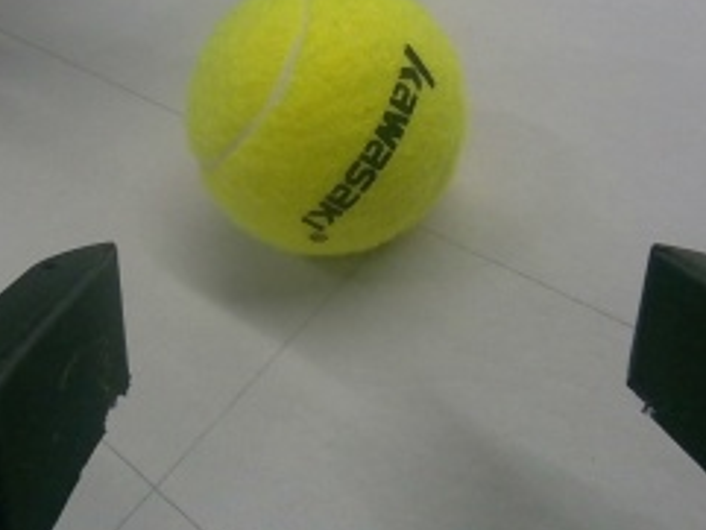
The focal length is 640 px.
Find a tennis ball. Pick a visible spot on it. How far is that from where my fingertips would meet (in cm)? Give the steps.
Where the fingertips would meet: pixel (368, 282), depth: about 11.2 cm
Tennis ball: pixel (326, 112), depth: about 12.6 cm
Ahead = object depth - fingertip depth = 12.6 - 11.2 = 1.4 cm
Right of the fingertips: about -0.7 cm
Down from the fingertips: about -3.3 cm
Total distance = sqrt(ahead^2 + right^2 + down^2) = sqrt(1.4^2 + (-0.7)^2 + (-3.3)^2) = 3.7 cm
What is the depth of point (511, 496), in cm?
12.6
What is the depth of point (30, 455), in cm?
6.7
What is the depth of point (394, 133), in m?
0.13
